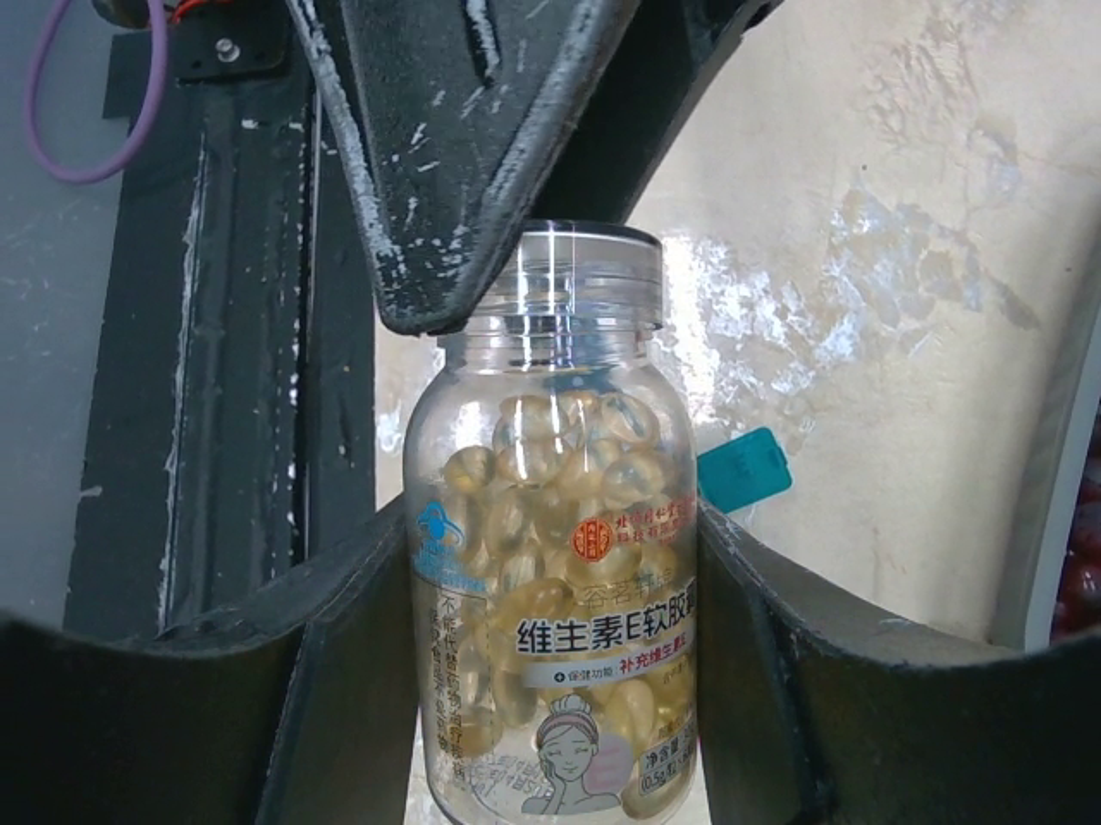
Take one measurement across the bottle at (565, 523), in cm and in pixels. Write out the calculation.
Actual size ≈ 4.7 cm
Edge pixels: (408, 523), (694, 523)
Size in pixels = 694 − 408 = 286 px
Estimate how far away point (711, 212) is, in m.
0.366
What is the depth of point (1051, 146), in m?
0.361
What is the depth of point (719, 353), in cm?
34.2
